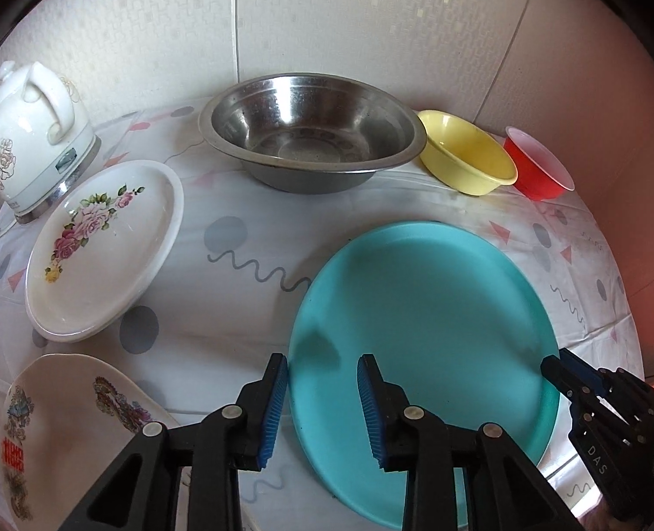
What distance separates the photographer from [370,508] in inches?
3.59

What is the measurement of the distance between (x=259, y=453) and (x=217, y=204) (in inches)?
6.71

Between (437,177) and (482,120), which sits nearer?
(437,177)

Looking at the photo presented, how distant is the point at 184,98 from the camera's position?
27.7cm

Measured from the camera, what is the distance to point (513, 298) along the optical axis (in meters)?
0.17

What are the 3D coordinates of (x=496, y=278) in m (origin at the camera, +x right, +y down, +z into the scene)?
(0.133, 0.007, 0.181)

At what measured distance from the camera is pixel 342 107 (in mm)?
235

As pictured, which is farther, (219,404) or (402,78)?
(402,78)

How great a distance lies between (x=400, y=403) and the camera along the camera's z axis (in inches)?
3.16

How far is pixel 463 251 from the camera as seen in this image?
7.40 inches

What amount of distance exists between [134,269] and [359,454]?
181 mm

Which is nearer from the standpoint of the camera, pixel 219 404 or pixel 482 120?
pixel 219 404

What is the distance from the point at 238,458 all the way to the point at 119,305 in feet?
0.36

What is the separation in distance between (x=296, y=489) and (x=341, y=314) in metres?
0.10

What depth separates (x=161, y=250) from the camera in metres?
0.13

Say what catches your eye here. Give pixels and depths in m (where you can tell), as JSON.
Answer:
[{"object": "white floral plate", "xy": [101, 248], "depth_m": 0.153}, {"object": "white kettle", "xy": [31, 131]}, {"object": "patterned plate", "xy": [62, 427]}, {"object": "steel bowl", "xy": [310, 131], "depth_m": 0.246}, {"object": "red bowl", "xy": [536, 164]}, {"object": "yellow bowl", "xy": [467, 157]}]

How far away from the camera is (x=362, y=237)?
169 millimetres

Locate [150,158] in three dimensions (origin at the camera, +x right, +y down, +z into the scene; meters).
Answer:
(-0.172, -0.111, 0.208)
